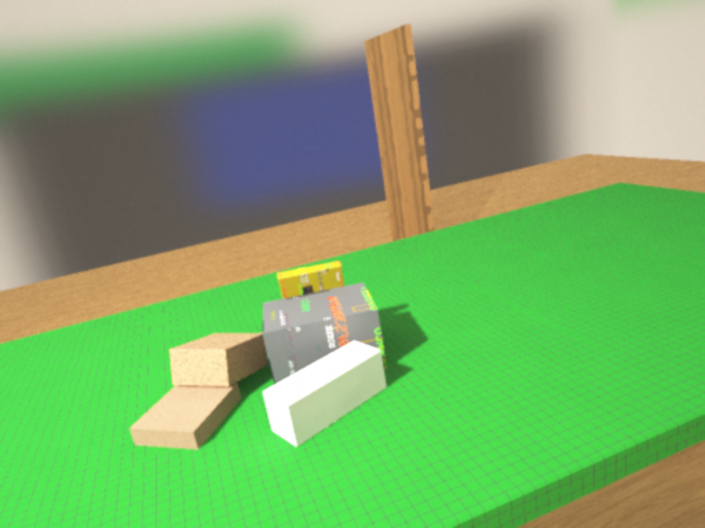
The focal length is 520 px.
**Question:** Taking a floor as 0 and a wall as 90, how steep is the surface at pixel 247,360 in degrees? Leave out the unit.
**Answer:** 90

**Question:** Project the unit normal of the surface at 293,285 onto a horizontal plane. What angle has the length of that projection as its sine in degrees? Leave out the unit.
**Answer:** 72

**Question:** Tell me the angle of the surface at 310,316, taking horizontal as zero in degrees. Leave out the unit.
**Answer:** 2

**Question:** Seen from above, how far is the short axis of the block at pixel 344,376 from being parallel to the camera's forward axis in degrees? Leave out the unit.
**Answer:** 42

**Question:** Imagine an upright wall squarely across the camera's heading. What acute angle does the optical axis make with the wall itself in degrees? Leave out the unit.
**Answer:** 72

